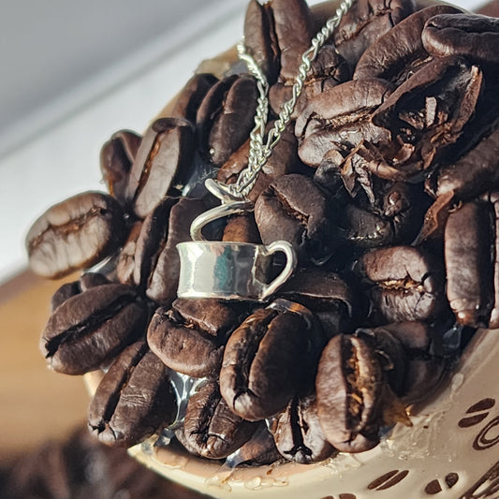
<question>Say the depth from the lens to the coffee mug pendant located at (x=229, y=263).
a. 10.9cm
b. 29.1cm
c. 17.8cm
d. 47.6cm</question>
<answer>a</answer>
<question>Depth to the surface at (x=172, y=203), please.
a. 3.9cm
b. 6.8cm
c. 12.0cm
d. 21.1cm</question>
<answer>c</answer>
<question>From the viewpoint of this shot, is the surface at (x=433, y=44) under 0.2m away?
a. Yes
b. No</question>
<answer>a</answer>
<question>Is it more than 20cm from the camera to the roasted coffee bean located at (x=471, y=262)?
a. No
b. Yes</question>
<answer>a</answer>
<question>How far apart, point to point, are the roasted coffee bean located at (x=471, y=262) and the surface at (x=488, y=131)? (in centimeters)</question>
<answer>1.5cm</answer>
